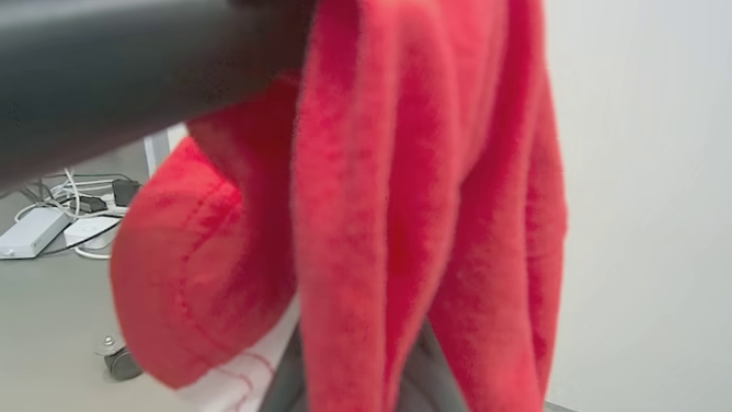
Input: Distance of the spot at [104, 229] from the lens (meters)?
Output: Approx. 1.213 meters
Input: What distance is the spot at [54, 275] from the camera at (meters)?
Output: Approx. 1.071 meters
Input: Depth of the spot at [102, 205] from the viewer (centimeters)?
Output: Approx. 130.4 centimeters
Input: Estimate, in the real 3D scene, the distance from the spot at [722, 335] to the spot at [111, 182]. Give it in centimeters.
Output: Approx. 134.7 centimeters
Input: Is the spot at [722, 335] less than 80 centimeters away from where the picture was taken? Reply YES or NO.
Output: YES
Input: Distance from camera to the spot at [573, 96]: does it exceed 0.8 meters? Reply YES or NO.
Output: NO
